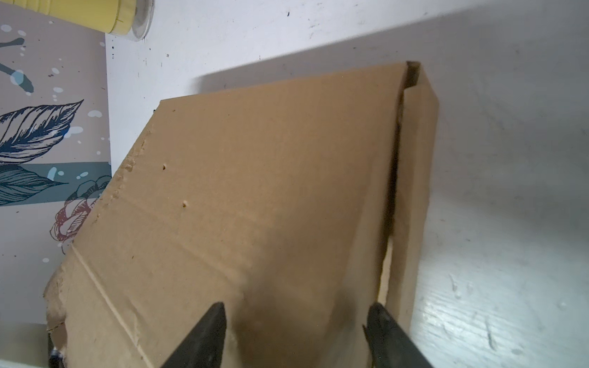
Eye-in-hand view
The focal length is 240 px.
Q: In the actual world, point (342, 129) is how far from point (332, 33)?
A: 0.120 m
Q: Using depth, how far is point (459, 227) from point (285, 101)?
A: 0.121 m
Q: dist point (461, 288) to point (382, 309)?
A: 0.088 m
Q: What distance separates point (140, 171) from the camera?
A: 0.199 m
Q: What depth does the camera see point (342, 129) at?
A: 0.098 m
Q: What is the depth value of point (459, 227)?
A: 0.139 m
Q: does point (285, 101) exceed 0.2 m in distance from the camera
(Y/N)
A: N
